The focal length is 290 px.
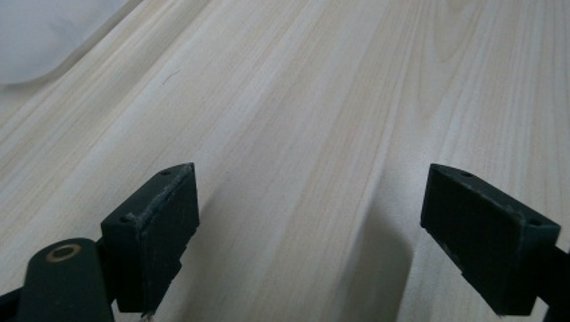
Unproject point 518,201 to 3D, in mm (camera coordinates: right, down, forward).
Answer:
(56, 10, 69)

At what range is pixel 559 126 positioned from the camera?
140 millimetres

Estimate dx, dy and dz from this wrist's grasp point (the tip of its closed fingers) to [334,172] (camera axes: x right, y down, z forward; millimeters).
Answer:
(11, -3, 7)

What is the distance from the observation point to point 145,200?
6.8 cm

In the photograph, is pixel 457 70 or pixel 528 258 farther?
pixel 457 70

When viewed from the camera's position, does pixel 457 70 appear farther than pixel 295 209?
Yes

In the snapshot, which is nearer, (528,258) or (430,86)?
(528,258)

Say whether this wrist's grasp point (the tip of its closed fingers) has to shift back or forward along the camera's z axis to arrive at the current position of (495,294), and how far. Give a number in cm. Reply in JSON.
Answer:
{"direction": "back", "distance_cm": 4.5}

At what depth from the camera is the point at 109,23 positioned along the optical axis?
5.43 inches

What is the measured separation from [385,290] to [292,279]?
0.109 feet

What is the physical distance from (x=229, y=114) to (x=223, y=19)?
0.059 meters

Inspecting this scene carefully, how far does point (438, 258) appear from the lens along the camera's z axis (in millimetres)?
109

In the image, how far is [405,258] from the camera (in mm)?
108

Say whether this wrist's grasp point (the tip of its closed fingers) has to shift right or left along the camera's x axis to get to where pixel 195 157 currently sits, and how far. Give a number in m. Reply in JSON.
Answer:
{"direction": "left", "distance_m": 0.046}

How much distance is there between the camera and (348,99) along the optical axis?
136 millimetres

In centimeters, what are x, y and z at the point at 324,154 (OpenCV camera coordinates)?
(1.7, -0.3, 12.3)

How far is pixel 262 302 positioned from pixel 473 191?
0.239 feet

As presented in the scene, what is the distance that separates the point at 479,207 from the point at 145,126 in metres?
0.120

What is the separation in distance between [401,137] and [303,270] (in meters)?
0.072

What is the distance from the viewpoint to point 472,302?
10.4cm

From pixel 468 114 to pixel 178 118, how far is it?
134 mm

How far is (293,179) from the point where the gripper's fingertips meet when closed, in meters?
0.007

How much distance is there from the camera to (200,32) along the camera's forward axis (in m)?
0.146

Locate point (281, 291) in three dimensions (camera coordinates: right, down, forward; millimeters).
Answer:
(-1, 45, 100)

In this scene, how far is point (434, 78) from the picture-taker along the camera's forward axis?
0.479ft

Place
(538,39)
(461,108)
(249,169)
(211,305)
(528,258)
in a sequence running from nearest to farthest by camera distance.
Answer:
(528,258) → (211,305) → (249,169) → (461,108) → (538,39)

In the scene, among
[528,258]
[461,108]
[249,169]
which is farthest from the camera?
[461,108]
